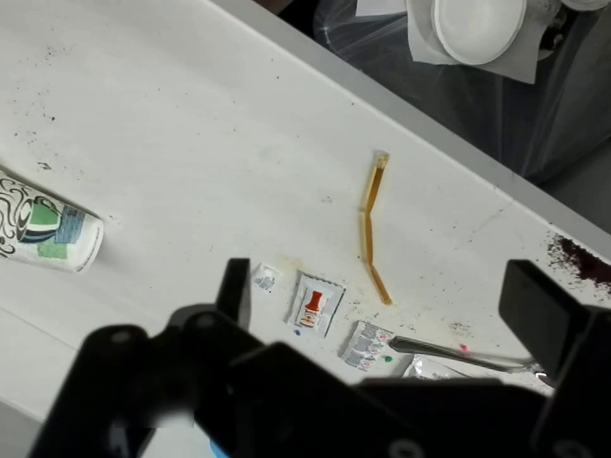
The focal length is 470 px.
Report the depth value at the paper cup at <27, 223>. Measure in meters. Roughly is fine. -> 0.44 meters.
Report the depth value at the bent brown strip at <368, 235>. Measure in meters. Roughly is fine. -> 0.39 meters.
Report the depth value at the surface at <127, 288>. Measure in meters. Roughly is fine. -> 0.54 meters.
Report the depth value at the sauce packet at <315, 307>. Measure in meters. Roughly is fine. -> 0.46 meters.
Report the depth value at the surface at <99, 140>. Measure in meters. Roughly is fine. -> 0.41 meters.
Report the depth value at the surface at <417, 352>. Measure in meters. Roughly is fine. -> 0.46 meters.
